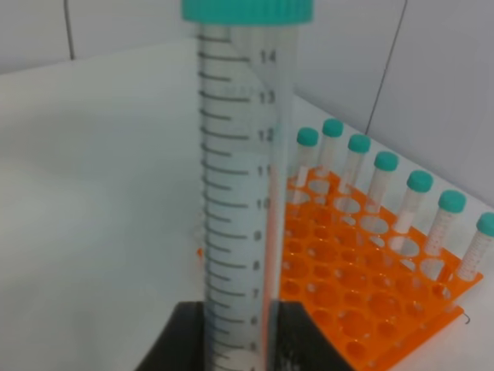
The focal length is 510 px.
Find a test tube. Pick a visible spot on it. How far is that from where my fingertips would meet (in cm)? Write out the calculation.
Where the fingertips would meet: pixel (238, 341), depth ≈ 12.0 cm
Test tube: pixel (360, 143), depth ≈ 50.5 cm
Ahead = object depth − fingertip depth = 50.5 − 12.0 = 38.5 cm
Right of the fingertips ≈ 13.4 cm
Down from the fingertips ≈ -9.5 cm
Total distance = √(ahead² + right² + down²) = √(38.5² + 13.4² + (-9.5)²) = 41.9 cm
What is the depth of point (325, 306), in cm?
42.5
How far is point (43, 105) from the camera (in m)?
0.731
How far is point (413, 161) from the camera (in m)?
0.710
